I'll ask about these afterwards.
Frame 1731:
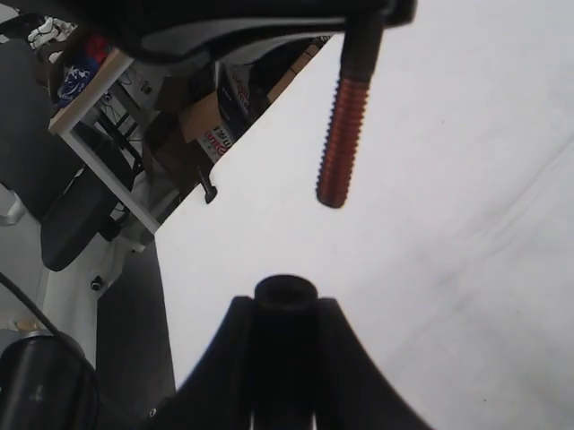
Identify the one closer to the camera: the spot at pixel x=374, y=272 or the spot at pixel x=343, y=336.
spot at pixel x=343, y=336
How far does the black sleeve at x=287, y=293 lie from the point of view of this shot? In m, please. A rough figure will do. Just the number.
0.11
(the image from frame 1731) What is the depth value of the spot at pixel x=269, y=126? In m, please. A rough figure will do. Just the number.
0.57
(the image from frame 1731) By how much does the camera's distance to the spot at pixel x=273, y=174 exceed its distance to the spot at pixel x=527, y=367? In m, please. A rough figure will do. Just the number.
0.25
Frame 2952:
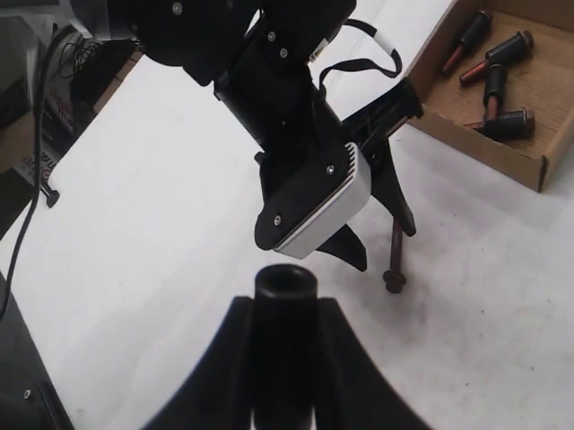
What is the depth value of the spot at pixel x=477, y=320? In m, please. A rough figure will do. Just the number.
0.32
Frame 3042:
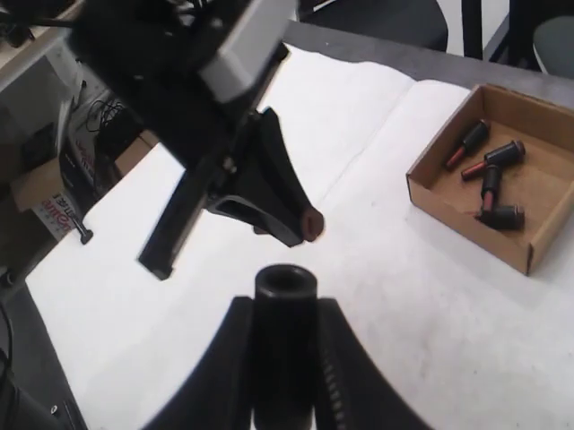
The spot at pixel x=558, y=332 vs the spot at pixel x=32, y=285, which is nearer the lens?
spot at pixel x=558, y=332
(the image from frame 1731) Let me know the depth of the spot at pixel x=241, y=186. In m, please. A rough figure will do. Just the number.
0.53
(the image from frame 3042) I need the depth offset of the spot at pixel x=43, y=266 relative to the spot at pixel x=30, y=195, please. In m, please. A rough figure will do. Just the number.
-0.76
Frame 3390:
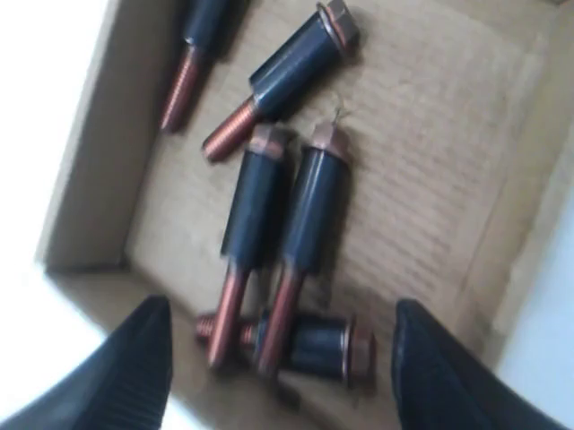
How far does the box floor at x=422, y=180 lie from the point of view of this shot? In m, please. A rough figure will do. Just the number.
0.17
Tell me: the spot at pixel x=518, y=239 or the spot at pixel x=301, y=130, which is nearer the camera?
spot at pixel x=518, y=239
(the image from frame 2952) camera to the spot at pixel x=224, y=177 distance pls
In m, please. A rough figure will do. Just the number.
0.49
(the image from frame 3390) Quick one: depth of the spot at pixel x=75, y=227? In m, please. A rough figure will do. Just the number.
0.19
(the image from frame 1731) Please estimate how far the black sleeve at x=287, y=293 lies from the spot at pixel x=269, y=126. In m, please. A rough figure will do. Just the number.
0.47
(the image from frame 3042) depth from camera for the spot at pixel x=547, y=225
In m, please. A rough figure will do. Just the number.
0.38
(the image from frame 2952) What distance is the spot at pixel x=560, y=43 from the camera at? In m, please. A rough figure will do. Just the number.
0.40
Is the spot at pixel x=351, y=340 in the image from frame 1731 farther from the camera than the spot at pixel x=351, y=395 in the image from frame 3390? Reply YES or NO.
NO
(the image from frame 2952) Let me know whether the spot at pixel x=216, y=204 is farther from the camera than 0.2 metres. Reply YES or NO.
YES
